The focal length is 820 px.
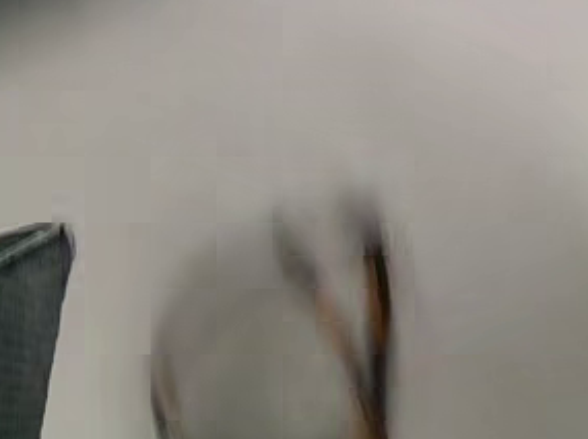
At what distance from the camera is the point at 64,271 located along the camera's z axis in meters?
0.100

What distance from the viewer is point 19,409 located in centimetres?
8.3

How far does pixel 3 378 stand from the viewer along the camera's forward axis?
0.079m

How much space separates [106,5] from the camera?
0.187 m

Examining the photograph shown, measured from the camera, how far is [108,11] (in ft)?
0.613
